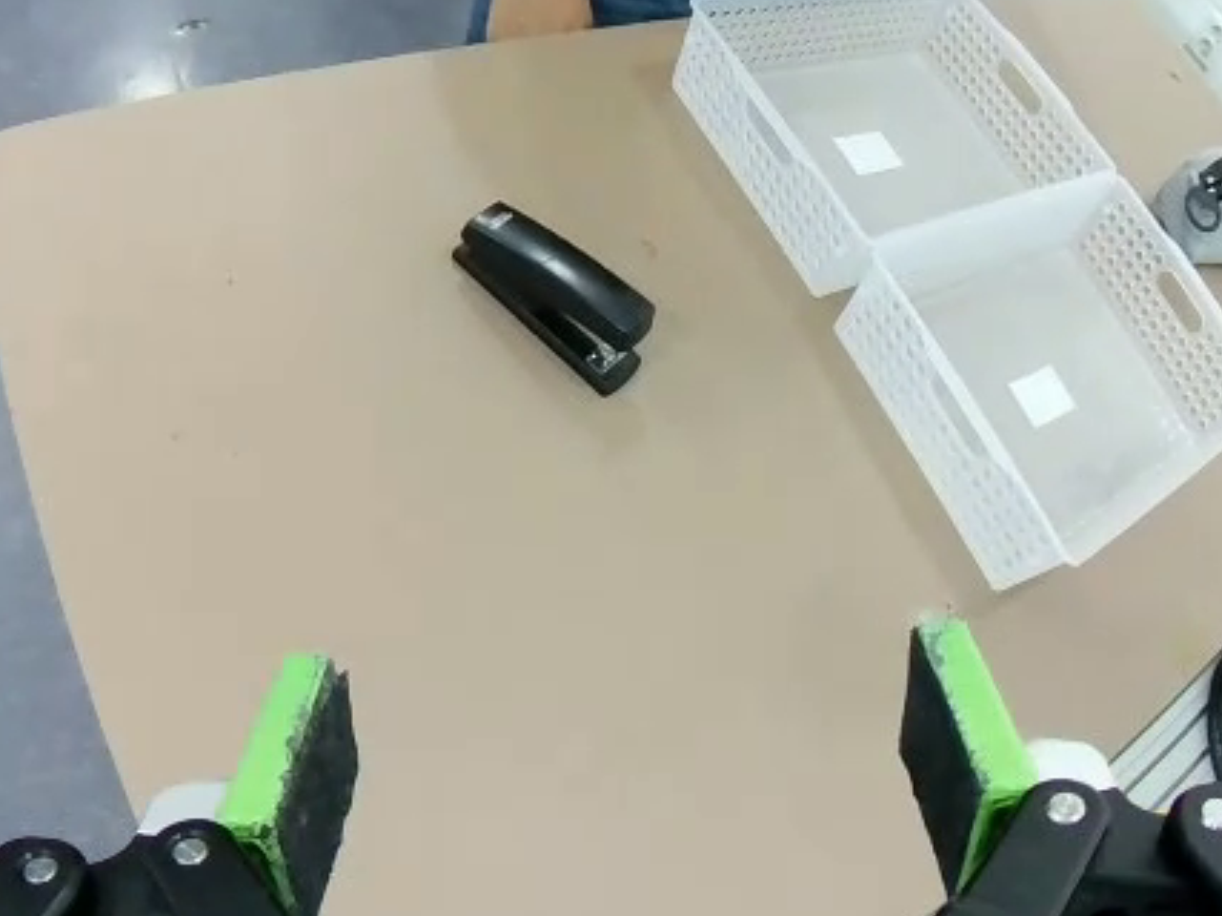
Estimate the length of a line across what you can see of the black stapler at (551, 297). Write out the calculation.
Actual size ~ 5.3 cm
Endpoints: (526, 325), (590, 255)
Size in pixels = sqrt((590 - 526)**2 + (325 - 255)**2) = 95 px
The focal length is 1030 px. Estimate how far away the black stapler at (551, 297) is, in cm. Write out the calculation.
Depth = focal length * actual size / size in pixels = 1030 * 5.3 / 95 = 57.5 cm
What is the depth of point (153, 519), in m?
0.454
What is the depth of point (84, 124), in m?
0.552
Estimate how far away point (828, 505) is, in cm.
56.5
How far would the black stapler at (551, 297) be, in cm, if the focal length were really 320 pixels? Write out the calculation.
Depth = focal length * actual size / size in pixels = 320 * 5.3 / 95 = 17.9 cm
